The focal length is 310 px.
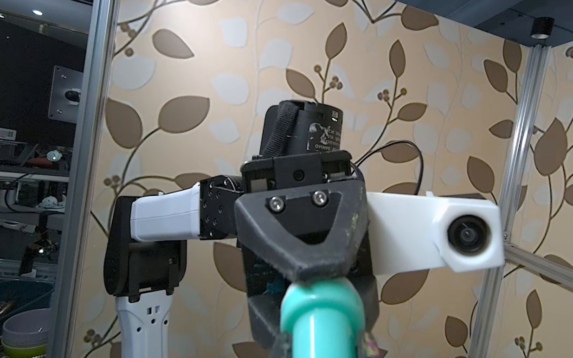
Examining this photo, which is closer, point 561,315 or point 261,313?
point 261,313

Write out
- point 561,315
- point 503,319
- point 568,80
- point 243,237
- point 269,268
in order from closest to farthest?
point 243,237, point 269,268, point 561,315, point 568,80, point 503,319

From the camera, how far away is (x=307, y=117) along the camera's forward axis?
10.11 inches

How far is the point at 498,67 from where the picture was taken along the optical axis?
2.561ft

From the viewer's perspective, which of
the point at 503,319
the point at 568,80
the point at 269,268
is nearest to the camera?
the point at 269,268

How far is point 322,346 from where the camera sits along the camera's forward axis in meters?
0.09

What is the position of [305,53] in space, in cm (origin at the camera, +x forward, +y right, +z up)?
(73.7, 5.1, 27.8)

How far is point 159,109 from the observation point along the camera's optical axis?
28.82 inches

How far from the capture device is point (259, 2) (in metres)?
0.72

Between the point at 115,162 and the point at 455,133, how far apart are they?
0.83m

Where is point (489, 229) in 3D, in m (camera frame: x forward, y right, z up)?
(0.171, 0.120, -0.028)

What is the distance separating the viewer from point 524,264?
28.62 inches

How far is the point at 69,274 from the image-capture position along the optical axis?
0.73m

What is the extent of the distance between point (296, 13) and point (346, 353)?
756 millimetres

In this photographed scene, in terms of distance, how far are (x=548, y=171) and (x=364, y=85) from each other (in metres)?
0.50

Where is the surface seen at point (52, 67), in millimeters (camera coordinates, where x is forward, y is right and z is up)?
(799, -536, 242)

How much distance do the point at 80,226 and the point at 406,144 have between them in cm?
77.2

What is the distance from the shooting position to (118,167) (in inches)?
29.12

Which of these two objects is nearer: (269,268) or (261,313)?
(261,313)

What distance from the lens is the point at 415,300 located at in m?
0.82

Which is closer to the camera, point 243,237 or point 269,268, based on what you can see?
point 243,237

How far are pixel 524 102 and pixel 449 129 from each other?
227 millimetres

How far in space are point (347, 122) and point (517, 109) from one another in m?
0.49
